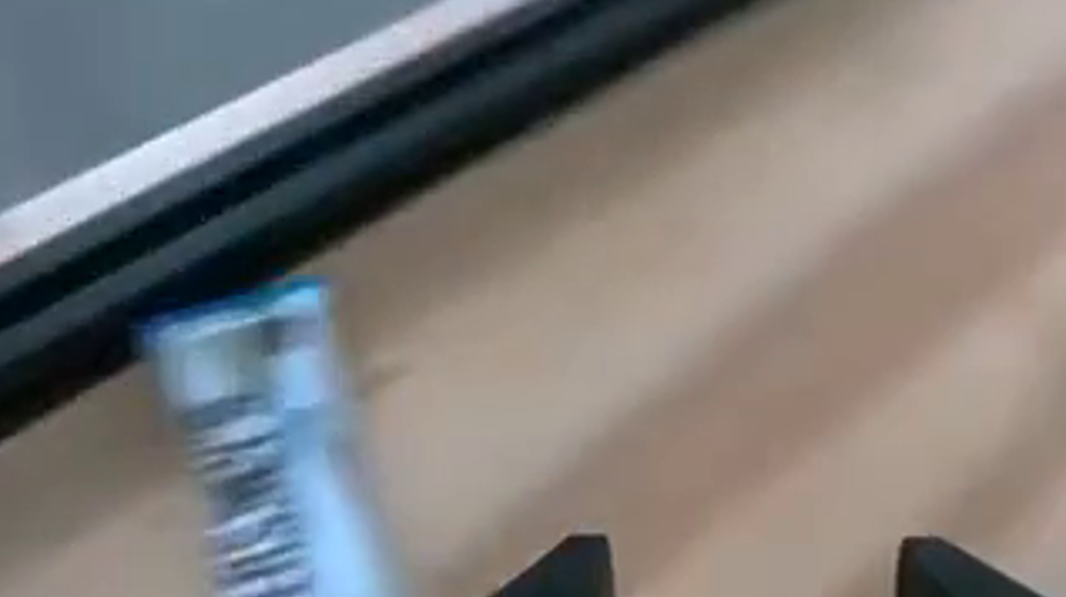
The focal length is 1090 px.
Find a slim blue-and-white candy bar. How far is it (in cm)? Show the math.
Position in the image: (246, 357)
Edges: (210, 536), (365, 497)
Span in the image = √((365 - 210)² + (536 - 497)²) = 160 px
Real span ≈ 2.7 cm
Depth = focal length · real span / span in the image = 1090 · 2.7 / 160 = 18.4 cm
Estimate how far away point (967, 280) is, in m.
0.262
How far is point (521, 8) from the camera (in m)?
0.250
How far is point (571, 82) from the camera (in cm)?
25.2
